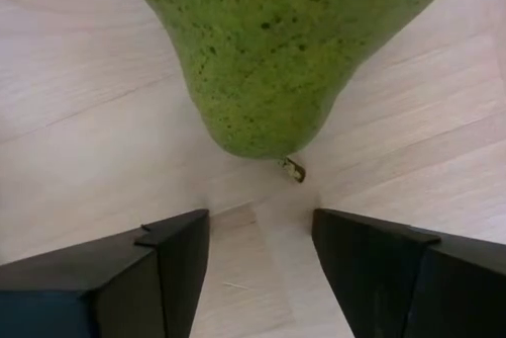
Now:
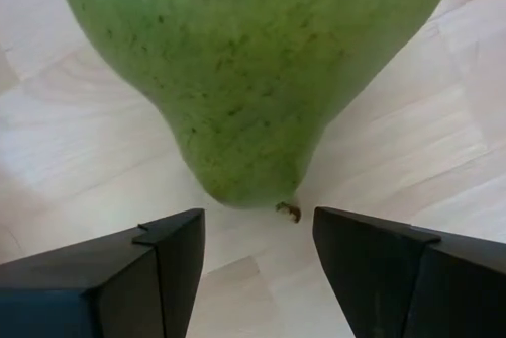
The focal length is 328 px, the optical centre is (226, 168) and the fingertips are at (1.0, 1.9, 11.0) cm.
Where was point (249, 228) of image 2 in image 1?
[251, 176]
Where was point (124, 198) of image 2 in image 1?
[113, 130]
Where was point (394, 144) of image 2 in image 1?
[416, 91]
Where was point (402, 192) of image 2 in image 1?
[414, 145]
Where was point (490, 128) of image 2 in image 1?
out of view
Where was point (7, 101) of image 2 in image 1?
out of view
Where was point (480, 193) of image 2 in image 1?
[493, 152]
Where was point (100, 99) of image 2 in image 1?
[91, 10]
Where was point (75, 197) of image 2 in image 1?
[53, 125]
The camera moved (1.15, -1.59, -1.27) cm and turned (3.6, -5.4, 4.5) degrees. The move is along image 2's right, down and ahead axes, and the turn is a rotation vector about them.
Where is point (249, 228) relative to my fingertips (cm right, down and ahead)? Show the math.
In image 1: (251, 176)
Lens distortion: small
With the camera's turn undone = (251, 176) rotated by (-3.6, 5.4, -4.5) degrees = (284, 194)
Shift in x = 284 - 249 = 35 px
Pixels from centre = 284 - 226 = 58 px
Depth = (focal length × move right - pixels from centre × move ahead) / shift = (328 × 1.15 - 58 × (-1.27)) / 35 = (377.2 - (-73.66)) / 35 = 450.86 / 35 = 12.9 cm
Right of the camera = (x - centre x) × depth / focal length = (249 - 226) × 12.9 / 328 = 0.9 cm
Down from the camera = (y - centre y) × depth / focal length = (228 - 168) × 12.9 / 328 = 2.4 cm
Offset = (right, down, depth) - fingertips = (0.9, 2.4, 12.9) - (1.0, 1.9, 11.0) = (-0.1, 0.5, 1.9) cm
Between the fingers? no
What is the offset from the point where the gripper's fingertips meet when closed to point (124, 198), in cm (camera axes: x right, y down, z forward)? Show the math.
In image 1: (113, 130)
Lens distortion: small
With the camera's turn undone = (113, 130) rotated by (-3.6, 5.4, -4.5) degrees = (145, 159)
Shift in y = 159 - 198 = -39 px
Pixels from centre = 159 - 168 = -9 px
Depth = (focal length × move down - pixels from centre × move ahead) / shift = (328 × (-1.59) - (-9) × (-1.27)) / (-39) = (-521.52 - 11.43) / (-39) = -532.95 / (-39) = 13.7 cm
Right of the camera = (x - centre x) × depth / focal length = (124 - 226) × 13.7 / 328 = -4.3 cm
Down from the camera = (y - centre y) × depth / focal length = (198 - 168) × 13.7 / 328 = 1.3 cm
Offset = (right, down, depth) - fingertips = (-4.3, 1.3, 13.7) - (1.0, 1.9, 11.0) = (-5.3, -0.6, 2.7) cm
Between the fingers? no
